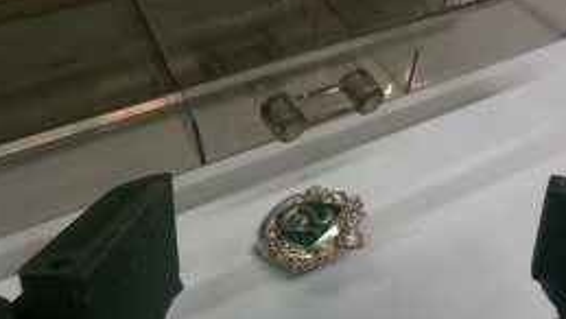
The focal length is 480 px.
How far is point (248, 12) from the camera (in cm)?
18.4
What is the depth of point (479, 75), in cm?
22.1
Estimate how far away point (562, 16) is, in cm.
17.0
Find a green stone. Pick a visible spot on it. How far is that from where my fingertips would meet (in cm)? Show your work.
Where the fingertips would meet: at (353, 217), depth ≈ 11.4 cm
Green stone: at (307, 219), depth ≈ 16.0 cm
Forward = object depth − fingertip depth = 16.0 − 11.4 = 4.6 cm
Right of the fingertips ≈ -1.1 cm
Down from the fingertips ≈ 0.4 cm
Straight-line distance = √(forward² + right² + down²) = √(4.6² + (-1.1)² + 0.4²) = 4.7 cm
